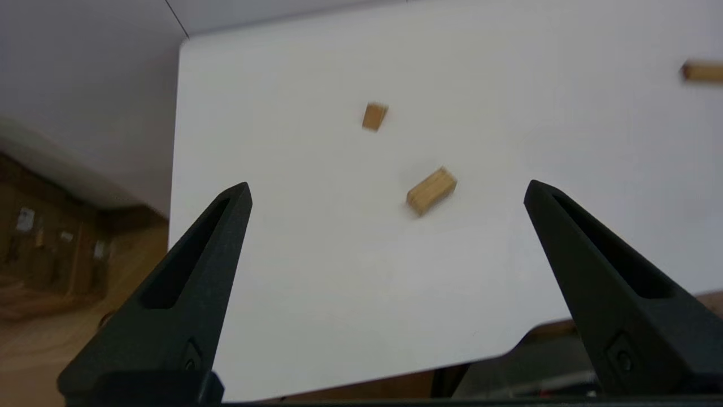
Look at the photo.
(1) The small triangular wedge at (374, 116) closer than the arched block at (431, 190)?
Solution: No
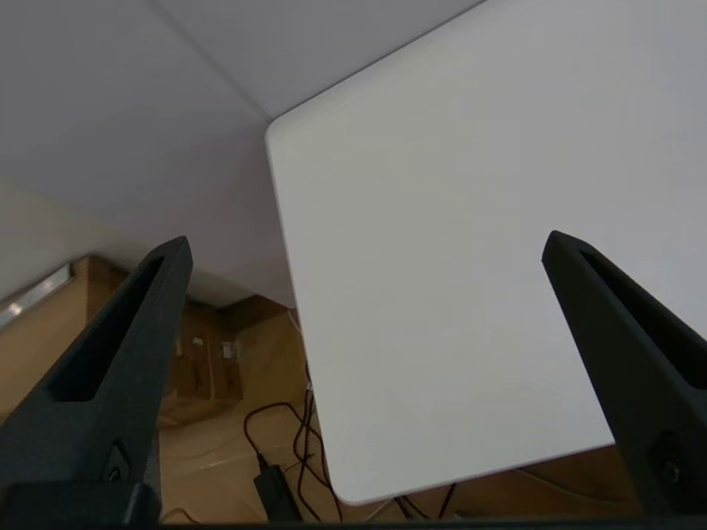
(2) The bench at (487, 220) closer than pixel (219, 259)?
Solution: Yes
